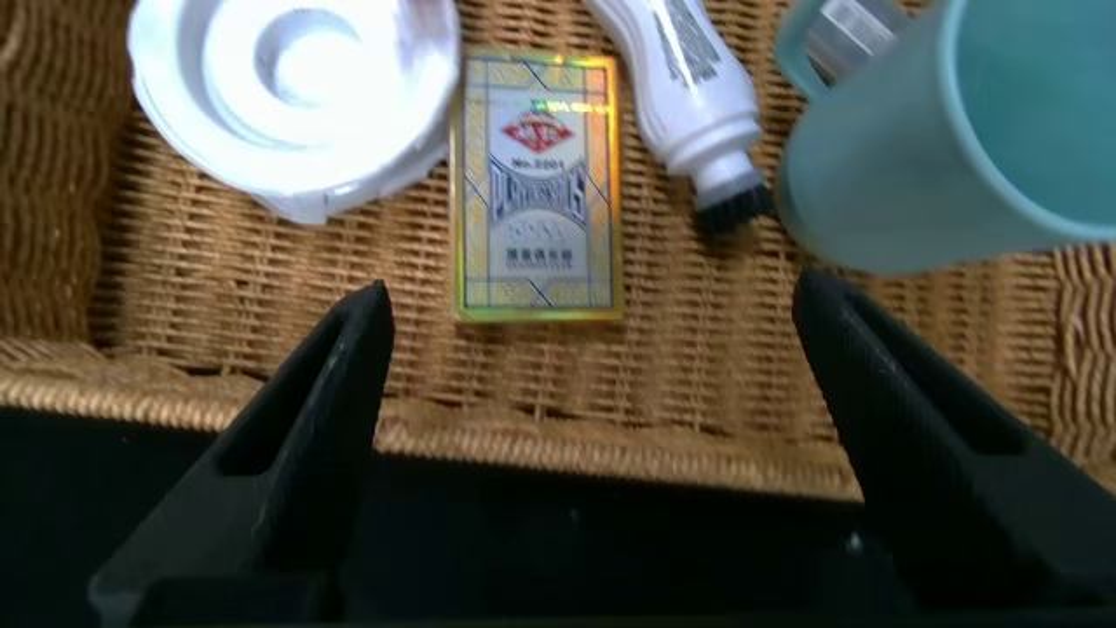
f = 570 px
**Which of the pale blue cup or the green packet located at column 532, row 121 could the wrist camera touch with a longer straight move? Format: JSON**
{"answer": "the green packet"}

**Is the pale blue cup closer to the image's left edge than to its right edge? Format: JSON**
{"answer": "no"}

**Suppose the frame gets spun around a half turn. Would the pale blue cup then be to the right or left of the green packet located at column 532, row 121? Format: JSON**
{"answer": "left"}

